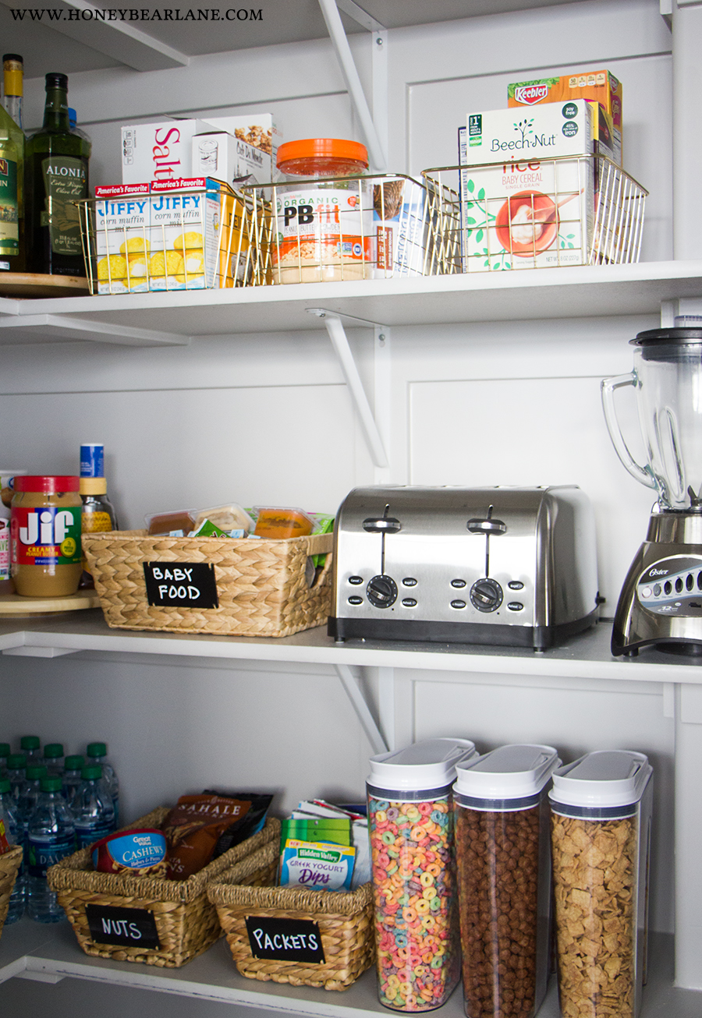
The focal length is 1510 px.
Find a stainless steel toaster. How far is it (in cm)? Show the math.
Pixel: (465, 566)
Opposite edges: (335, 566), (595, 564)
Size in the image = √((595 − 335)² + (566 − 564)²) = 260 px
Physical size ≈ 31.4 cm
Distance from the camera = focal length × physical size / size in the image = 1510 × 31.4 / 260 = 182.4 cm
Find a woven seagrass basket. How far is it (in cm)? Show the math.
Pixel: (239, 583)
Opposite edges: (93, 575), (329, 589)
Size in the image = √((329 − 93)² + (589 − 575)²) = 236 px
Physical size ≈ 30.4 cm
Distance from the camera = focal length × physical size / size in the image = 1510 × 30.4 / 236 = 194.5 cm
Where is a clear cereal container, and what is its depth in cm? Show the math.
Pixel: (416, 871)
Opposite edges: (416, 744), (416, 1010)
Size in the image = 1010 − 744 = 266 px
Physical size ≈ 32.6 cm
Distance from the camera = focal length × physical size / size in the image = 1510 × 32.6 / 266 = 185.1 cm
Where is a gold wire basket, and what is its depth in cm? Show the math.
Pixel: (534, 215)
Opposite edges: (428, 217), (642, 210)
Size in the image = √((642 − 428)² + (217 − 210)²) = 214 px
Physical size ≈ 25.9 cm
Distance from the camera = focal length × physical size / size in the image = 1510 × 25.9 / 214 = 182.8 cm
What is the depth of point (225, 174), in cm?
195.1
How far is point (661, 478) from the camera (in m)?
1.84
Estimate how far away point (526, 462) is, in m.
2.08
